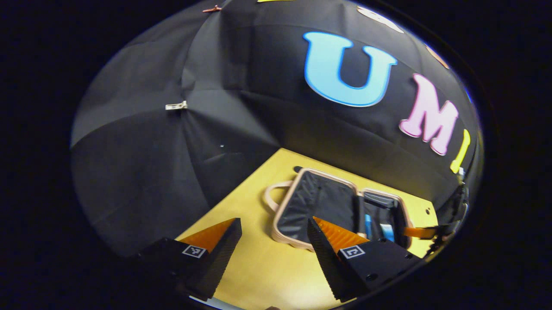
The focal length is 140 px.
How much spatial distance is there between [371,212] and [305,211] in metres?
0.280

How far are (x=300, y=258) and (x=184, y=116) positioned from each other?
68.0cm

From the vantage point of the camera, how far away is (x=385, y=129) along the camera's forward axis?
398 mm

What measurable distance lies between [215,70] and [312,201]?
0.668 m

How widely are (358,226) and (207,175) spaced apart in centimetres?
67.0

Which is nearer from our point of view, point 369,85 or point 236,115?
point 369,85

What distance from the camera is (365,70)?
0.300 meters

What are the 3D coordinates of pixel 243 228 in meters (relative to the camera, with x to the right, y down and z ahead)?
(-0.093, 0.214, 0.318)

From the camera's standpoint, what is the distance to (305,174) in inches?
18.86

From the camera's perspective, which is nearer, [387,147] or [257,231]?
[257,231]

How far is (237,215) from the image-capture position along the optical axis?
35.2 cm

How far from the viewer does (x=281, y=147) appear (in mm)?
733

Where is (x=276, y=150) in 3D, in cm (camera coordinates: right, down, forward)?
(-1.4, -4.7, 74.3)

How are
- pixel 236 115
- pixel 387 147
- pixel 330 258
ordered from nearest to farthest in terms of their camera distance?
1. pixel 330 258
2. pixel 387 147
3. pixel 236 115

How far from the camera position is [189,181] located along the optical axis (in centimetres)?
55.5

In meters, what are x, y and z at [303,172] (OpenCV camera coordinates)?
(0.085, 0.060, 0.481)

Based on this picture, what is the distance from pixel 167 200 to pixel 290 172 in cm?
59.6

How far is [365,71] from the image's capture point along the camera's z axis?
0.301m

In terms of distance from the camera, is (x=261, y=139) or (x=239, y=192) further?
(x=261, y=139)

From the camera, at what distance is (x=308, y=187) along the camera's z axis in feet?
1.444

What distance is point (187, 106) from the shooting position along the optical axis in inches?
17.49

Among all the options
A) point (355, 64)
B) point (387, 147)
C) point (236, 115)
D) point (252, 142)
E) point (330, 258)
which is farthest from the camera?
point (252, 142)

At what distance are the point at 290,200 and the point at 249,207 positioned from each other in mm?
124
